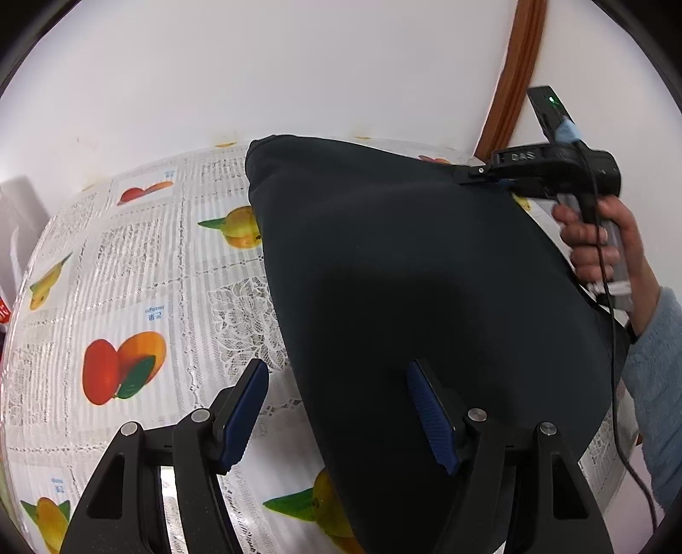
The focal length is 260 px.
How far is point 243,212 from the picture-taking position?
0.783 feet

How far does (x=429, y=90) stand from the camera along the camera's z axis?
1.258ft

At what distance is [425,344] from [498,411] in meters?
0.058

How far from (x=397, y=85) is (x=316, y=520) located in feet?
1.916

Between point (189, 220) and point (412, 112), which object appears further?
point (412, 112)

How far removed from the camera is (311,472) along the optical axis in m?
0.117

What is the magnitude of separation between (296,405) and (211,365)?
0.191ft

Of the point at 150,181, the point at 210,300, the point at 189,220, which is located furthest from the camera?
the point at 150,181

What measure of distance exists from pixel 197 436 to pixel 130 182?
38.0cm

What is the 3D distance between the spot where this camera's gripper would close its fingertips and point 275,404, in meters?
0.044

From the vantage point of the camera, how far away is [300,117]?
360mm

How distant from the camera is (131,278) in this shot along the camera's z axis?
0.569 feet

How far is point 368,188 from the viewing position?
198 millimetres

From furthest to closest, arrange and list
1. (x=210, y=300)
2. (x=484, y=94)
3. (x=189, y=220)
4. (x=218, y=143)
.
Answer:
(x=484, y=94) → (x=218, y=143) → (x=189, y=220) → (x=210, y=300)

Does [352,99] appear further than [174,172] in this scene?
Yes

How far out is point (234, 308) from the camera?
17.2 cm

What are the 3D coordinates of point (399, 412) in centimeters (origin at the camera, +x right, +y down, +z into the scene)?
(2.9, 5.3, 11.1)

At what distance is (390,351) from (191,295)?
14.5cm

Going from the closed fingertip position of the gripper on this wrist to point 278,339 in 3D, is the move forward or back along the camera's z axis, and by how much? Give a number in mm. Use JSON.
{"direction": "forward", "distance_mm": 33}

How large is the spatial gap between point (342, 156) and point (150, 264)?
20.2 centimetres

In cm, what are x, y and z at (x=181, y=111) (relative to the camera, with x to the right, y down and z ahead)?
(-22.9, -27.3, 26.3)

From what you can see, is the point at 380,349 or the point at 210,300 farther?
the point at 210,300

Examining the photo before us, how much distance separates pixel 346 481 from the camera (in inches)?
3.69

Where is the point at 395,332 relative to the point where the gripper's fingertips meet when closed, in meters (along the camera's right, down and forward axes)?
(0.030, -0.017, 0.003)

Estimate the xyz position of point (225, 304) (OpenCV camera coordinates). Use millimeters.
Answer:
(-78, 6, 173)

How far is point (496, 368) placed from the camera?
12.6 cm

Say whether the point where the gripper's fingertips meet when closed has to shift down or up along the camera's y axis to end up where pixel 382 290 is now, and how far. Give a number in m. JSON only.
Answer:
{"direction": "up", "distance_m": 0.038}
